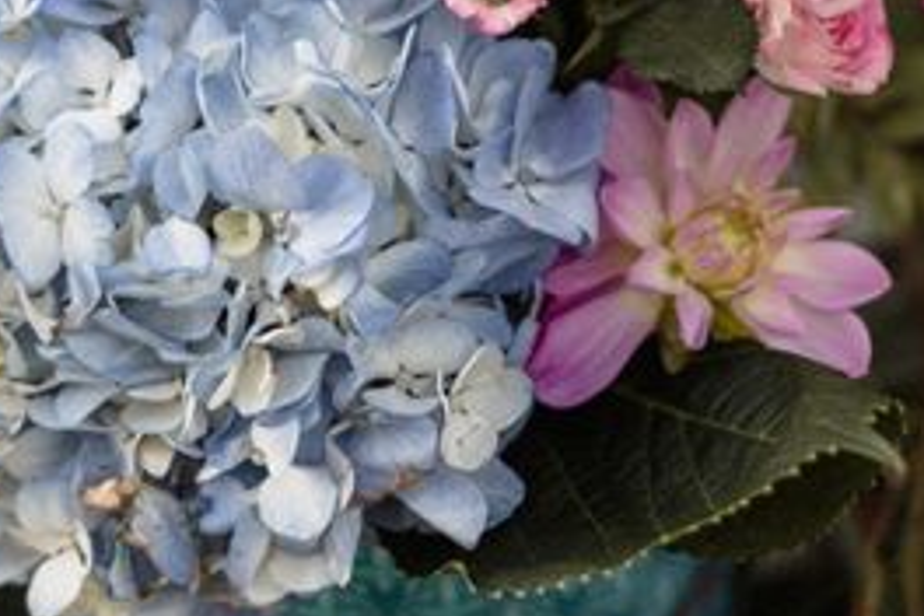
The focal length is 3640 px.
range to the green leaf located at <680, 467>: 0.714 m
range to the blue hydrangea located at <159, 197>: 0.686 m
